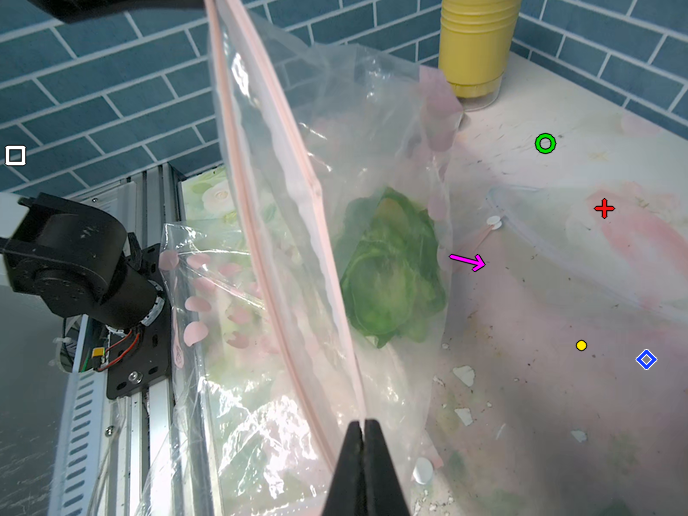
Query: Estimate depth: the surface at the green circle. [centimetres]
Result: 44.7
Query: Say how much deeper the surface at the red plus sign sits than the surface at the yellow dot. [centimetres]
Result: 8.6
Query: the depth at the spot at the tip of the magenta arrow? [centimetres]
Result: 34.6
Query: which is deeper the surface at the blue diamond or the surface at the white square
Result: surface at the white square
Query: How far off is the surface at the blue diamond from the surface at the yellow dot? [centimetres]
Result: 5.4
